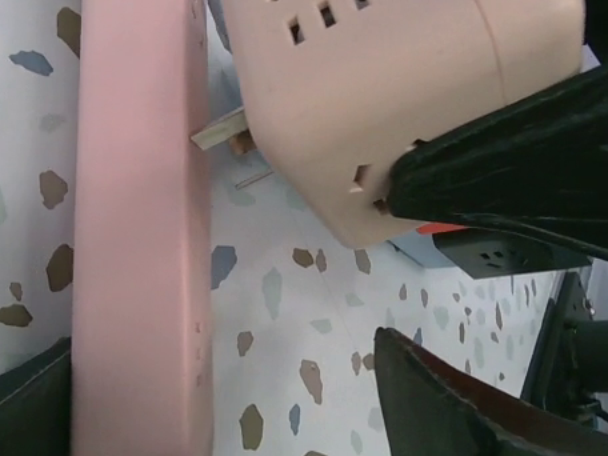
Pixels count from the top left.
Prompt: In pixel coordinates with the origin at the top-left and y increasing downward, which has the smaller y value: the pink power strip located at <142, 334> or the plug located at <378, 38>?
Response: the plug

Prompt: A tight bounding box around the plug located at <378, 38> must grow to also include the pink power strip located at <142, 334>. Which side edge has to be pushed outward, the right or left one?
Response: left

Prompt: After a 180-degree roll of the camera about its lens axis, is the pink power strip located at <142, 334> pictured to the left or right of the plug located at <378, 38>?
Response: right

